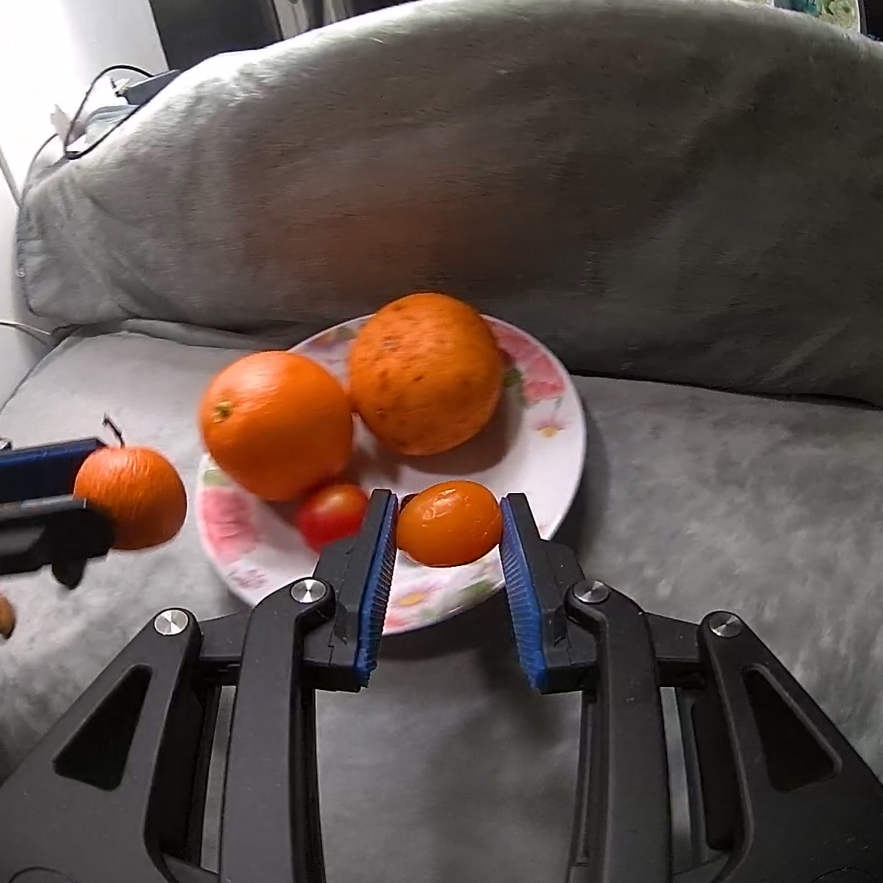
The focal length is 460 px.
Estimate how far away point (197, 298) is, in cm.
29.8
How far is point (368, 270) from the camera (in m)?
0.235
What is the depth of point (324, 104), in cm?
17.2
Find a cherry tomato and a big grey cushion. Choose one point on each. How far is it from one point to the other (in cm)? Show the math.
Cherry tomato: at (449, 525), depth ~ 11.0 cm
Big grey cushion: at (790, 515), depth ~ 15.1 cm
Gap in the image plane ~ 15.3 cm
Depth gap = 15.1 - 11.0 = 4.1 cm
Straight-line distance = sqrt(gap in the image plane**2 + depth gap**2) = sqrt(15.3**2 + 4.1**2) = 15.8 cm
